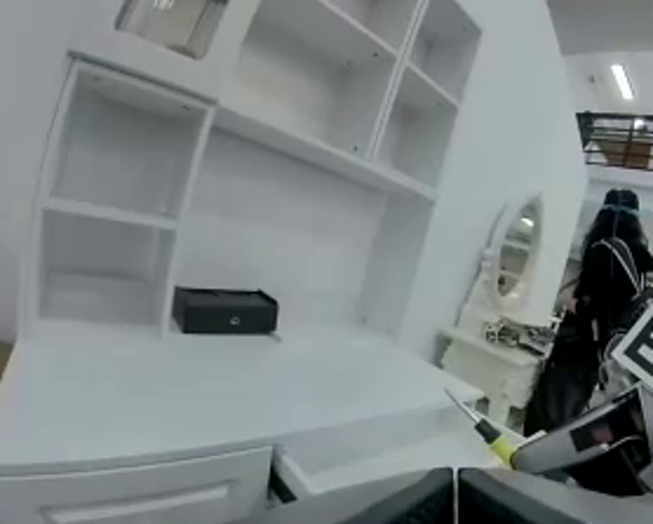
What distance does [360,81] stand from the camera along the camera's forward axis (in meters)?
0.971

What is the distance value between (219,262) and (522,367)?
114.2 centimetres

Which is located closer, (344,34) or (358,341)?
(344,34)

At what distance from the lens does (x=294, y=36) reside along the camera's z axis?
921 mm

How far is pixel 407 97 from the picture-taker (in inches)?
42.27

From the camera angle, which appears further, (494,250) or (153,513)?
(494,250)

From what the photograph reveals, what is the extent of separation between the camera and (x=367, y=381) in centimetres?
76.0

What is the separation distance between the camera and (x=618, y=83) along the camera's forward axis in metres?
3.430

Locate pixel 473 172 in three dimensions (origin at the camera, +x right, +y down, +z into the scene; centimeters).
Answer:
(59.6, -39.4, 139.6)

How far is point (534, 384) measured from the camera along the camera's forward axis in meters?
1.301

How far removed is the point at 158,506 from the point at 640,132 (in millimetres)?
5113

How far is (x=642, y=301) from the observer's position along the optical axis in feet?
3.306

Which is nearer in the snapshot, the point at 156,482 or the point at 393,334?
the point at 156,482

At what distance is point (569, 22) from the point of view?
117.45 inches

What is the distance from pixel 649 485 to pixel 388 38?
109.6 centimetres

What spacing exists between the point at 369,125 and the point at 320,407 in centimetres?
68.7

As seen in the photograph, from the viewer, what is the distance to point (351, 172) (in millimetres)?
1017

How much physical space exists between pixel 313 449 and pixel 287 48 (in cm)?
95.7

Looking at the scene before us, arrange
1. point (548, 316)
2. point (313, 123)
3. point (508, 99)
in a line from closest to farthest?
point (313, 123), point (508, 99), point (548, 316)

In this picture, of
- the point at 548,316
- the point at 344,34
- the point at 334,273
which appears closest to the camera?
the point at 344,34

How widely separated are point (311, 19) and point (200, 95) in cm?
36.0

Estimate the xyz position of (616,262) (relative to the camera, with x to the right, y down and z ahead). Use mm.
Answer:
(1147, -25, 1107)

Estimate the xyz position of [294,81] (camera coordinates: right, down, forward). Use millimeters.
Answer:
(-107, -491, 968)
